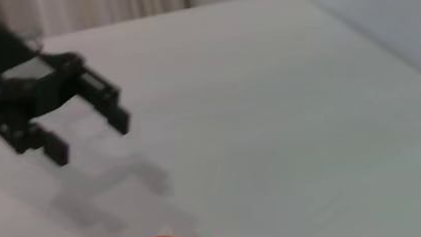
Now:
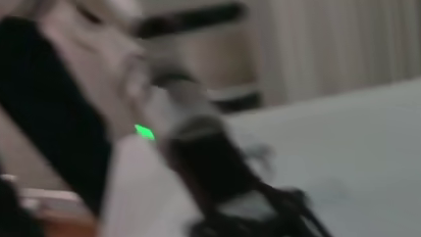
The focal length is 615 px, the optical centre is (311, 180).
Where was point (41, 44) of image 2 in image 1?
out of view
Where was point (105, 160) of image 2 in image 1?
out of view
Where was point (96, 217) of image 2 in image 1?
out of view
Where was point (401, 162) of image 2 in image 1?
[155, 78]
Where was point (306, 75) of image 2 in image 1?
[58, 22]
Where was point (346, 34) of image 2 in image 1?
out of view
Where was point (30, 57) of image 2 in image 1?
out of view
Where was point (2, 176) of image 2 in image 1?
out of view
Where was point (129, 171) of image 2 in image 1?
out of view
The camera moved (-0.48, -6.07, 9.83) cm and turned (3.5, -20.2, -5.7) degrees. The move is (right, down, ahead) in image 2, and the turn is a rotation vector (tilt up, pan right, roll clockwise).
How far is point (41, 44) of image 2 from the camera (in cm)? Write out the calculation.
Match in image 1: out of view, so can't triangulate
Depth by eye ~ 117.8 cm
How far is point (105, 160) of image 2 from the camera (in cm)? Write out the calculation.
Match in image 1: out of view, so can't triangulate
Depth by eye ~ 133.1 cm
